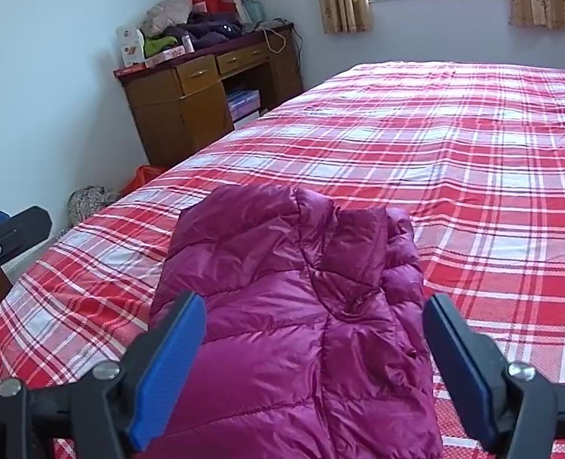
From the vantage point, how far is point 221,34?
1.895m

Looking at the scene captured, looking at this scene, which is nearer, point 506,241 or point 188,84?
point 506,241

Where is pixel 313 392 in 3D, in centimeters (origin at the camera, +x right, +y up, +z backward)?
(1.8, -10.3, -21.4)

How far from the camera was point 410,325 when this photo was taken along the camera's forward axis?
9.53 inches

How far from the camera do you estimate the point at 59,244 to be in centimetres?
57.7

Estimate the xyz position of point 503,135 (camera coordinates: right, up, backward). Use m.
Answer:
(0.411, 0.171, -0.574)

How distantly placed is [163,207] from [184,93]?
1.365m

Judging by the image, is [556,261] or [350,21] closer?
[556,261]

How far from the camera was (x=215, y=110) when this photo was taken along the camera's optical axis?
1.937 metres

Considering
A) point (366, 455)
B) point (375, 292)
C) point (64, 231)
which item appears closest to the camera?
point (366, 455)

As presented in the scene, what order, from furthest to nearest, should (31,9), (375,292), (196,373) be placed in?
1. (31,9)
2. (375,292)
3. (196,373)

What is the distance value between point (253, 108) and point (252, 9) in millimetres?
835

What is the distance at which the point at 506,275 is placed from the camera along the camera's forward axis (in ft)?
1.039

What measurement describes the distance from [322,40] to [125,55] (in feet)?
4.304

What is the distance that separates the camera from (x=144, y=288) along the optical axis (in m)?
0.422

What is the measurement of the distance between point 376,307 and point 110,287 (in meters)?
0.342

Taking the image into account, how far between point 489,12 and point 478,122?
1.526 meters

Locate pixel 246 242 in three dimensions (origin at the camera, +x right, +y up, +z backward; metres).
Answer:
(-0.034, -0.013, -0.349)

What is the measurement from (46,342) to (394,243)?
1.360 ft

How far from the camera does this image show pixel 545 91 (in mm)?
759

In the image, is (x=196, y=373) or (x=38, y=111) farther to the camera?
(x=38, y=111)

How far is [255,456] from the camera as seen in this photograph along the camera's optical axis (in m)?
0.183

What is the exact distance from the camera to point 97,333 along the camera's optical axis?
1.206 feet
